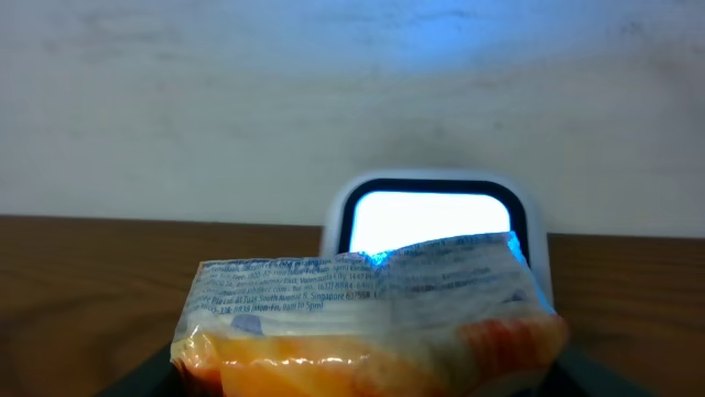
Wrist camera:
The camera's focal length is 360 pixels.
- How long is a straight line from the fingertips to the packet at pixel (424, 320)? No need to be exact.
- 4 cm from the fingertips.
